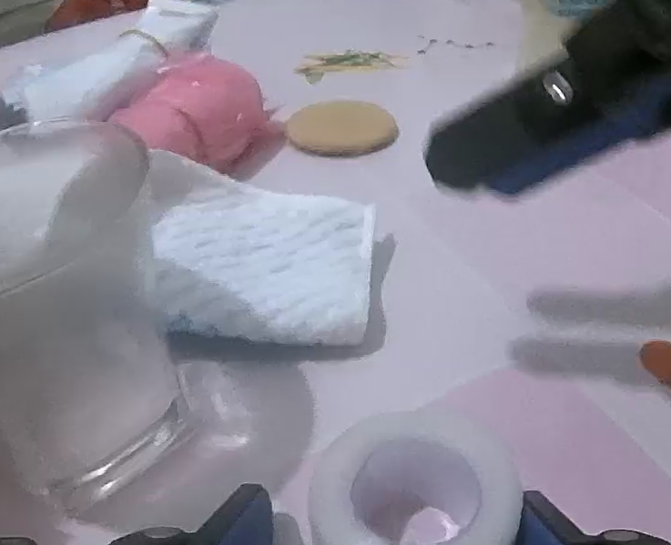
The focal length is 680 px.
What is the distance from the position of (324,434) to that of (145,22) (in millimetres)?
227

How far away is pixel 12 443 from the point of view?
0.146m

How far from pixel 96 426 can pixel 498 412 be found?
106 millimetres

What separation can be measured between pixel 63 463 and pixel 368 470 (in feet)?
0.255

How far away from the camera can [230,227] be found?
22.1 cm

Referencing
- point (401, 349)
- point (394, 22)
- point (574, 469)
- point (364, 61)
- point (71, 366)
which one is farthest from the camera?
point (394, 22)

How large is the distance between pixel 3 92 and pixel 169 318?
0.148 metres

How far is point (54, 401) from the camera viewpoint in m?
0.139

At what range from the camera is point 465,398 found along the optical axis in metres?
0.186

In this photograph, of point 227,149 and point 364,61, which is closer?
point 227,149

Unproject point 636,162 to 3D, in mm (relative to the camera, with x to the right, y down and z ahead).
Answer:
(140, -54, 297)

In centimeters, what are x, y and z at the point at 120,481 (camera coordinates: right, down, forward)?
(-5.7, 5.3, 16.7)

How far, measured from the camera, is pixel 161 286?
19.5cm

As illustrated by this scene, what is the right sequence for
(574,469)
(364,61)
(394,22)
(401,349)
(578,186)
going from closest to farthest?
(574,469) < (401,349) < (578,186) < (364,61) < (394,22)

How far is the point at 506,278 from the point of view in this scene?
0.229 m

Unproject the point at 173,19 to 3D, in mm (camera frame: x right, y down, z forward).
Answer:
(-79, -123, 309)

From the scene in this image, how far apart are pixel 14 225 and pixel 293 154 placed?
15.0cm

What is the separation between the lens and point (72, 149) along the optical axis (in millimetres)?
168

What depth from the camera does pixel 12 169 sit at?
174mm

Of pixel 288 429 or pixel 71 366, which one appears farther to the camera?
pixel 288 429

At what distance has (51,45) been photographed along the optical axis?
47.9cm

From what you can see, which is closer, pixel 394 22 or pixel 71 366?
pixel 71 366

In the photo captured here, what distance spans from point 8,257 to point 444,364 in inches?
5.16
